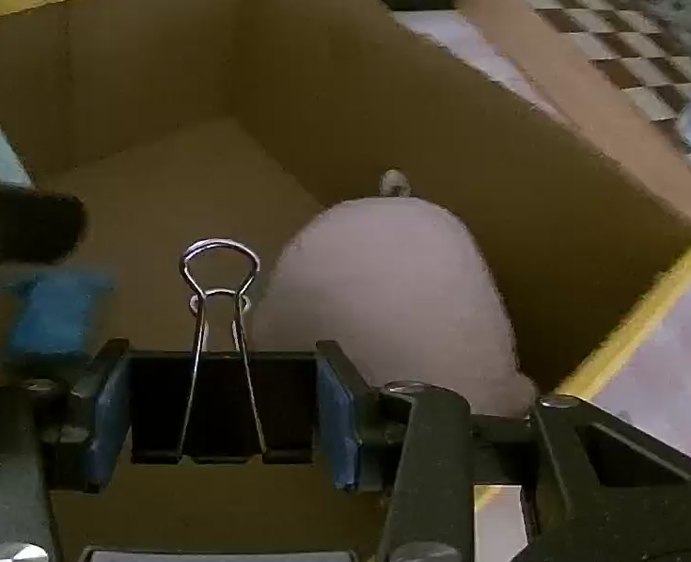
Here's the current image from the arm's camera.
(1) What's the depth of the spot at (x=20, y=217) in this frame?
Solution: The photo places the spot at (x=20, y=217) at a depth of 14.2cm.
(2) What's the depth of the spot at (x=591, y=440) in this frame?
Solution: The photo places the spot at (x=591, y=440) at a depth of 8.8cm.
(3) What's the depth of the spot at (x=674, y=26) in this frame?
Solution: The photo places the spot at (x=674, y=26) at a depth of 51.5cm.
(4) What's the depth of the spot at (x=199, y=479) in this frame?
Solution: The photo places the spot at (x=199, y=479) at a depth of 24.2cm.
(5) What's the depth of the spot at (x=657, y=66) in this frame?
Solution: The photo places the spot at (x=657, y=66) at a depth of 45.0cm.
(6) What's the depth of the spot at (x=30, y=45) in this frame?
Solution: The photo places the spot at (x=30, y=45) at a depth of 25.1cm.
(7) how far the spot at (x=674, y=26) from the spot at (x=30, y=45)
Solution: The spot at (x=30, y=45) lies at a distance from the spot at (x=674, y=26) of about 49.8cm.
